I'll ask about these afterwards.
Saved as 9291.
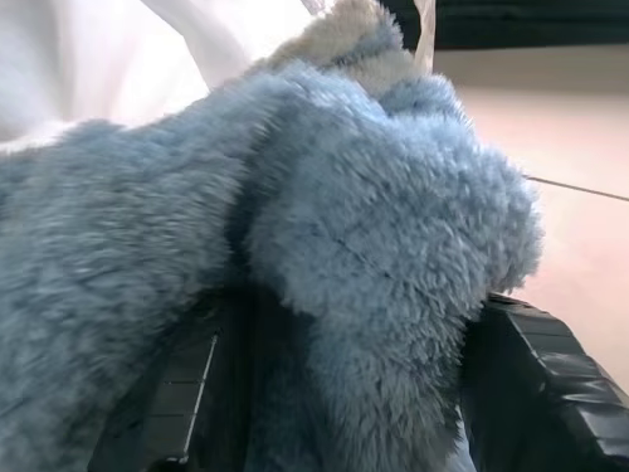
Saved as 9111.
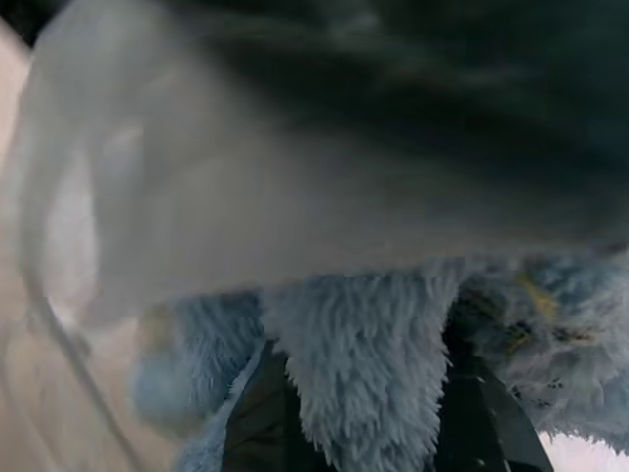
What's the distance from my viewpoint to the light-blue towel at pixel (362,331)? About 5.9 cm
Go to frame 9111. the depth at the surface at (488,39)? About 6.5 cm
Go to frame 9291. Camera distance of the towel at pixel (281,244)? About 7.9 cm
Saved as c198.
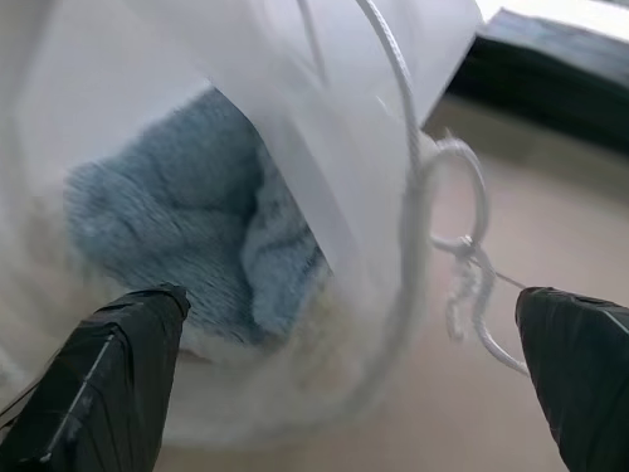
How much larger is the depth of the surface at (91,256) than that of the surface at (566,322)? About 5.0 cm
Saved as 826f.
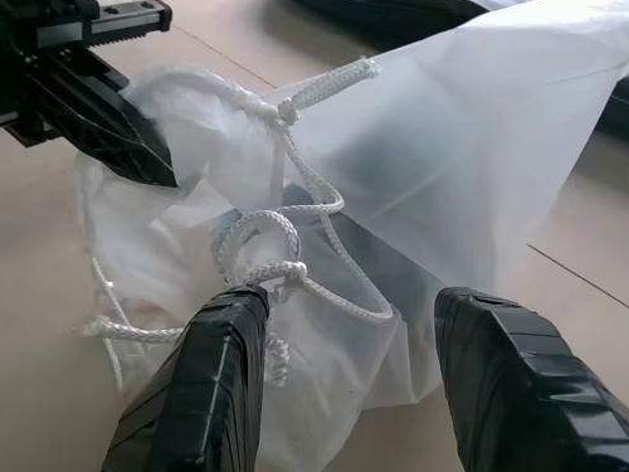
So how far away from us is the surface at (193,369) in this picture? About 6.5 cm
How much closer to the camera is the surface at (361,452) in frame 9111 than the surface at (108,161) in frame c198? 8.1 cm
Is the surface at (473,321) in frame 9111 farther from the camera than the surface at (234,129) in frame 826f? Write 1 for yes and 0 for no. 0
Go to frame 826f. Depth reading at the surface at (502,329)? About 7.3 cm
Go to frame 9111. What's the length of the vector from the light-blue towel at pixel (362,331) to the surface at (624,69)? About 4.7 cm
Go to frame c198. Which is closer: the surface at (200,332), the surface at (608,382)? The surface at (608,382)
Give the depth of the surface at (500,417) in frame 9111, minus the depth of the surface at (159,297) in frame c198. -2.8 cm
